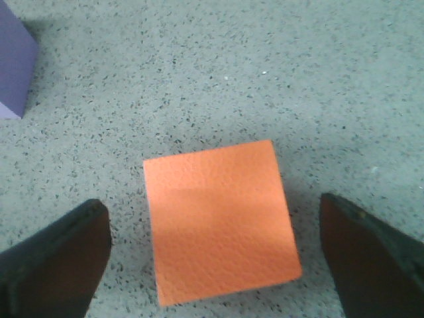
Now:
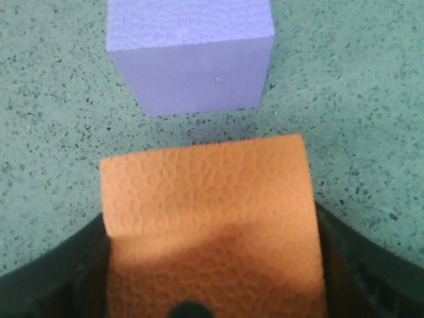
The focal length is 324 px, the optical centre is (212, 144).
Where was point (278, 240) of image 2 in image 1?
out of view
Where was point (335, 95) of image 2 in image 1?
[82, 115]
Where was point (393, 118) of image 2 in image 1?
[118, 137]
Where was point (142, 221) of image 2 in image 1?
out of view
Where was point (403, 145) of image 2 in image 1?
[117, 157]
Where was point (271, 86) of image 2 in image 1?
[37, 103]
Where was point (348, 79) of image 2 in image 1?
[96, 104]
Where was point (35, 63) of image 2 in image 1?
out of view
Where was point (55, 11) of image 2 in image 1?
out of view
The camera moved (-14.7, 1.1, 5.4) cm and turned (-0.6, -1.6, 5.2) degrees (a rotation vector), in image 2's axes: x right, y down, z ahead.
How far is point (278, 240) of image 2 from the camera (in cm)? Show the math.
In image 1: out of view, so can't triangulate
Depth ≈ 8.8 cm
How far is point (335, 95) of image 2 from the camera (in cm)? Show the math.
In image 1: (82, 115)
Lens distortion: small
With the camera's turn undone = (82, 115) rotated by (0.6, 1.6, -5.2) degrees = (90, 123)
Parallax in x = 90 - 335 = -245 px
Pixels from centre = 90 - 212 = -122 px
Depth = (focal length · move right - pixels from centre · move ahead) / parallax = (324 · (-14.7) - (-122) · 5.4) / (-245) = (-4762.8 - (-658.8)) / (-245) = -4104 / (-245) = 16.8 cm
